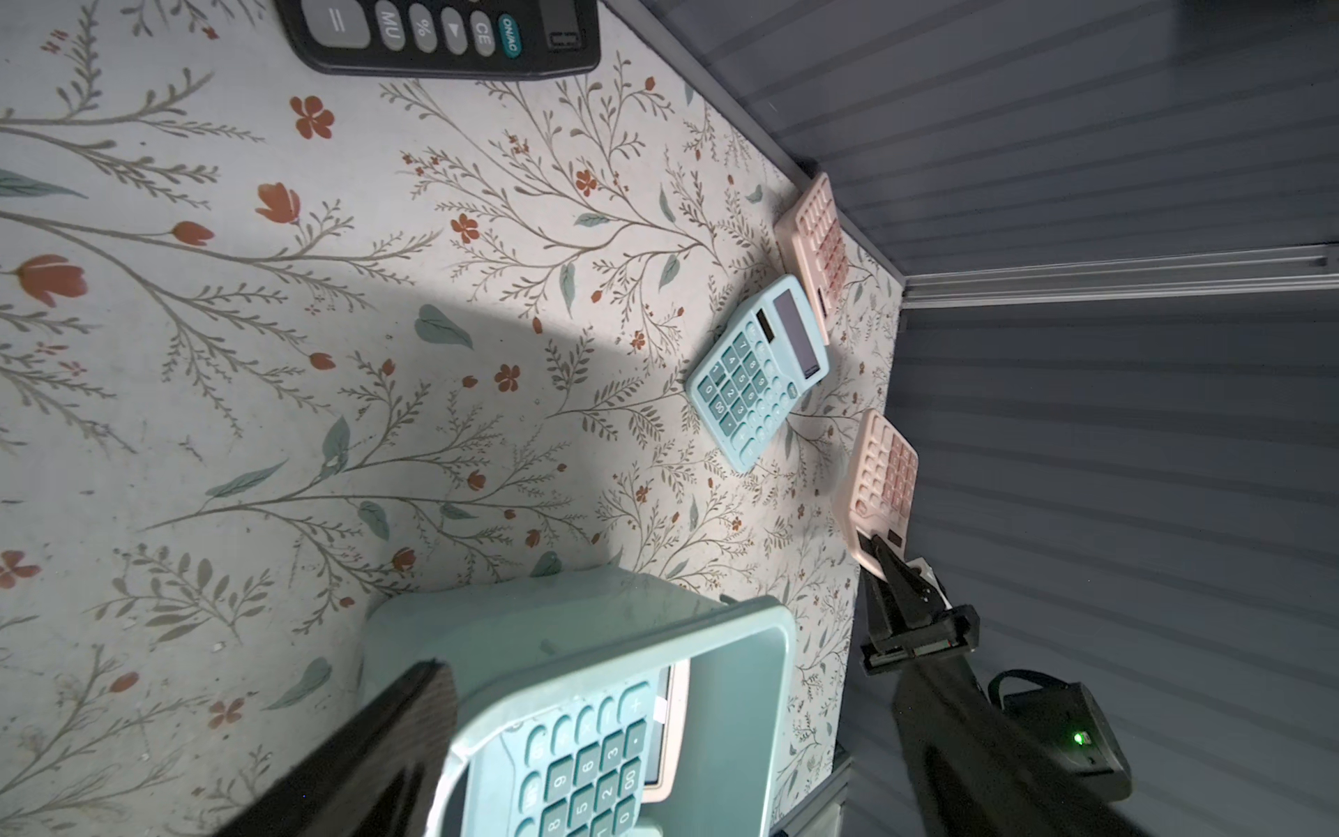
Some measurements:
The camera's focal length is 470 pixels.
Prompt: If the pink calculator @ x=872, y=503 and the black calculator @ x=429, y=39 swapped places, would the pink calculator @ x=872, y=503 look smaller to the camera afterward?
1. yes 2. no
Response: 2

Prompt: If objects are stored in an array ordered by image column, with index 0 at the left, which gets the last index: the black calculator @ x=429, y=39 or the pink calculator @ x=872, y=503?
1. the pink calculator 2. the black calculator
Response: 1

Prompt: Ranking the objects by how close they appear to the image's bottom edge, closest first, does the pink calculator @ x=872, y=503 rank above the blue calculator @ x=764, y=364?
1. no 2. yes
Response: 2

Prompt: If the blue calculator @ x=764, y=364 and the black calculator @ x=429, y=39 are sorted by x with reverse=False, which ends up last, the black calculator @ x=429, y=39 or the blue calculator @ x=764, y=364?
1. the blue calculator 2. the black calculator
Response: 1

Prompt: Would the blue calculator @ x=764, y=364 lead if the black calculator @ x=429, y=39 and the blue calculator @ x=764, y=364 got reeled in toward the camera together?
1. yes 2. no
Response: 2

